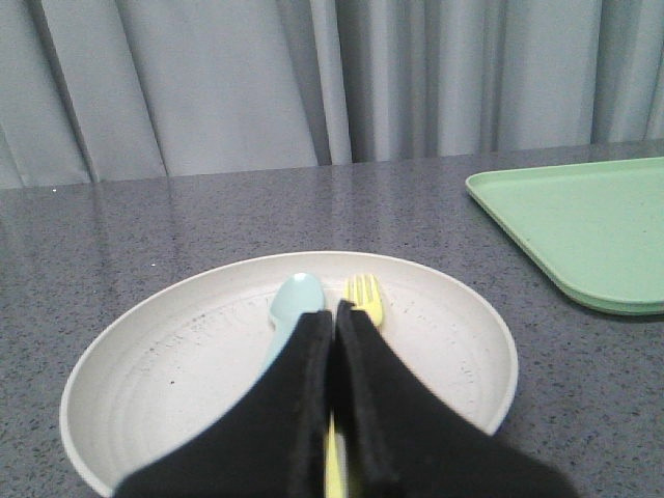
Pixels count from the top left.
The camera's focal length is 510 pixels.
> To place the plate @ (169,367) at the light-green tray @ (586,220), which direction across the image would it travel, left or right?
right
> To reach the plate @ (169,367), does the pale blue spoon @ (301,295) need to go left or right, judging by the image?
left
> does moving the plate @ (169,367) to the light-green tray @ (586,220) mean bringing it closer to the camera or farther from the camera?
farther
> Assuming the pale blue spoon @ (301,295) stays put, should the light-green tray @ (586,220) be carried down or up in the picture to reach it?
down
